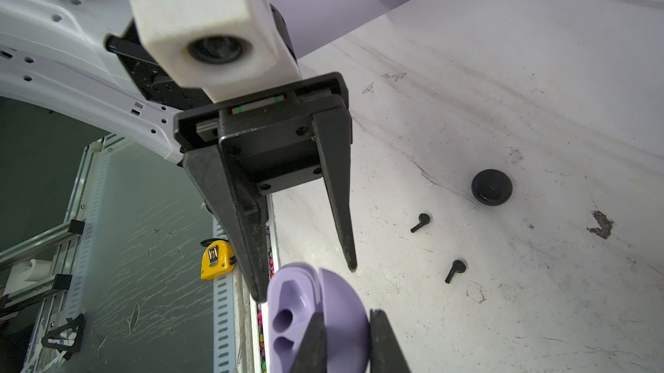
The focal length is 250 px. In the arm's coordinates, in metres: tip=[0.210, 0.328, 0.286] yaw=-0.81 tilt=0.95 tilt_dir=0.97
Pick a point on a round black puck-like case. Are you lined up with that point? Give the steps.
Round black puck-like case: pixel (491, 186)
Going straight down, the gripper lands at: (343, 323)
Gap right in the image ~ 0.139 m
Gap up in the image ~ 0.144 m
Image right, in the arm's axes = (cos(yaw), sin(yaw)) = (cos(-0.81), sin(-0.81)) = (0.689, -0.724)
Image up, in the arm's axes = (-sin(yaw), cos(yaw)) = (0.724, 0.689)
Move = gap right * image right + gap up * image up = 0.139 * (0.689, -0.724) + 0.144 * (0.724, 0.689) = (0.200, -0.001) m
New position = tip + move = (0.210, 0.328) + (0.200, -0.001) = (0.410, 0.327) m
Length of the move = sqrt(0.200**2 + (-0.001)**2) = 0.200 m
Lined up (within 0.02 m)? 0.200 >= 0.02, so no
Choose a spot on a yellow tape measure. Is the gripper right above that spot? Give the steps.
Yellow tape measure: pixel (216, 257)
Going straight down, the gripper lands at: (343, 323)
Gap right in the image ~ -0.297 m
Gap up in the image ~ 0.083 m
Image right, in the arm's axes = (cos(yaw), sin(yaw)) = (cos(-0.81), sin(-0.81)) = (0.689, -0.724)
Image up, in the arm's axes = (-sin(yaw), cos(yaw)) = (0.724, 0.689)
Move = gap right * image right + gap up * image up = -0.297 * (0.689, -0.724) + 0.083 * (0.724, 0.689) = (-0.145, 0.272) m
New position = tip + move = (0.210, 0.328) + (-0.145, 0.272) = (0.065, 0.600) m
Length of the move = sqrt((-0.145)**2 + 0.272**2) = 0.308 m
Lined up (within 0.02 m)? 0.308 >= 0.02, so no
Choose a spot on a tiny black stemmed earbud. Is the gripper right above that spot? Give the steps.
Tiny black stemmed earbud: pixel (423, 221)
Going straight down, the gripper lands at: (343, 323)
Gap right in the image ~ 0.043 m
Gap up in the image ~ 0.112 m
Image right, in the arm's axes = (cos(yaw), sin(yaw)) = (cos(-0.81), sin(-0.81)) = (0.689, -0.724)
Image up, in the arm's axes = (-sin(yaw), cos(yaw)) = (0.724, 0.689)
Move = gap right * image right + gap up * image up = 0.043 * (0.689, -0.724) + 0.112 * (0.724, 0.689) = (0.111, 0.046) m
New position = tip + move = (0.210, 0.328) + (0.111, 0.046) = (0.321, 0.374) m
Length of the move = sqrt(0.111**2 + 0.046**2) = 0.120 m
Lined up (within 0.02 m)? 0.120 >= 0.02, so no
